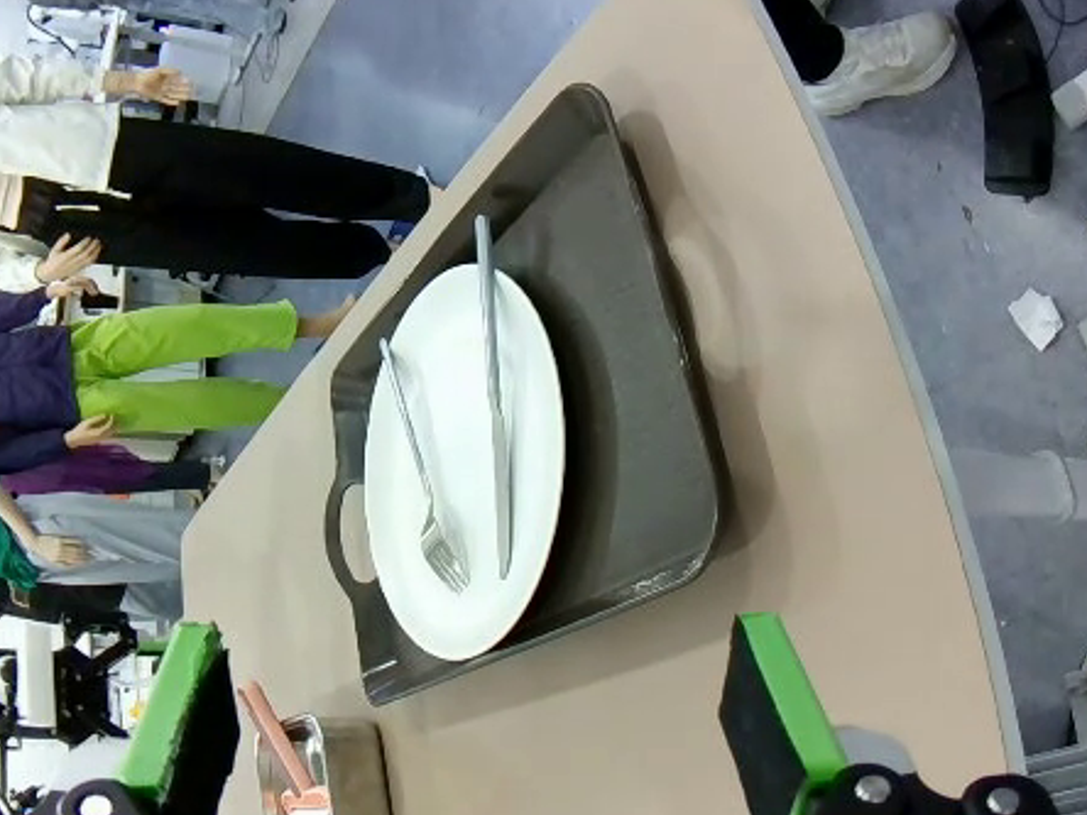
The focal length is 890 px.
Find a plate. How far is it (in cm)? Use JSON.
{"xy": [439, 358], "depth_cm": 62.1}
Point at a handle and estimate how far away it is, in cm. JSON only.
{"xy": [385, 348], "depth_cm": 66.2}
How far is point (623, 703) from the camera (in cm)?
45.3
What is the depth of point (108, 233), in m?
2.05
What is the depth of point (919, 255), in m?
1.28
